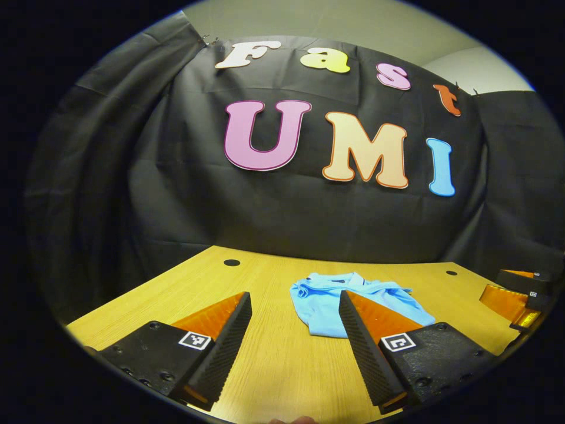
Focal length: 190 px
**Question:** What's the depth to the shirt at (329, 297), in m? A rough figure will do.
**Answer:** The shirt at (329, 297) sits about 0.40m away.

**Question:** Please report the distance between the lens and point (319, 106). Measure in m. A rough figure will do.
**Answer:** Looks like 0.58m.

**Question:** point (251, 337) further from lens than point (163, 185)
(yes/no)
**Answer:** no

**Question:** In this picture, how far from the camera is point (326, 134), in m? A rough figure will do.
**Answer:** It's roughly 0.59m from the lens.

**Question:** what is distance of point (441, 311) to the camera
Measure in m. A rough figure will do.
**Answer:** It's roughly 0.26m from the lens.

**Question:** Can you tell how far point (366, 89) is from the camera, in m? A rough figure will do.
**Answer:** 0.56m.

**Question:** What's the depth to point (269, 125), in m? A rough figure will do.
**Answer:** I'd say 0.61m.

